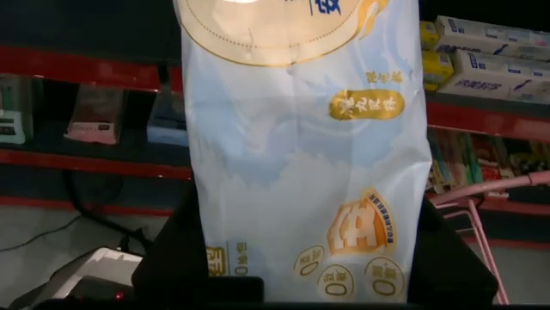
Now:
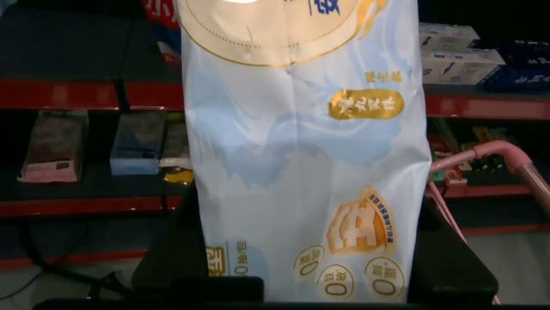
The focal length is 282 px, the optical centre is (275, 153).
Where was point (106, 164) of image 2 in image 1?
[144, 131]
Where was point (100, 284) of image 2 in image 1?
[129, 234]
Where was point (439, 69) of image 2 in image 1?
[509, 85]
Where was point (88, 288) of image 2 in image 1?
[119, 237]
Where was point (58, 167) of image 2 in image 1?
[99, 128]
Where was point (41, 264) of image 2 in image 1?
[80, 210]
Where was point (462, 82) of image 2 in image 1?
[534, 100]
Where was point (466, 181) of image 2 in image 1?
[507, 195]
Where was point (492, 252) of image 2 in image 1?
[520, 269]
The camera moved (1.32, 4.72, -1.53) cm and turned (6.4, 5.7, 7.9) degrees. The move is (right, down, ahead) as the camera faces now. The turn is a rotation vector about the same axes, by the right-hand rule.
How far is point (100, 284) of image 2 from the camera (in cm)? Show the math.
Same point in image 1: (129, 234)
Lens distortion: small
Without the rotation = (129, 234) rotated by (-6.4, -5.7, -7.9) degrees = (100, 299)
Parallax in y = 299 - 284 = 15 px
Pixels from centre = 299 - 153 = 146 px
Depth = (focal length · move down - pixels from centre · move ahead) / parallax = (282 · 4.72 - 146 · (-1.53)) / 15 = (1331.04 - (-223.38)) / 15 = 1554.42 / 15 = 103.6 cm
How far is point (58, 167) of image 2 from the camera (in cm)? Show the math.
Same point in image 1: (99, 128)
Lens distortion: small
Without the rotation = (99, 128) rotated by (-6.4, -5.7, -7.9) degrees = (57, 187)
Parallax in y = 187 - 167 = 20 px
Pixels from centre = 187 - 153 = 34 px
Depth = (focal length · move down - pixels from centre · move ahead) / parallax = (282 · 4.72 - 34 · (-1.53)) / 20 = (1331.04 - (-52.02)) / 20 = 1383.06 / 20 = 69.2 cm
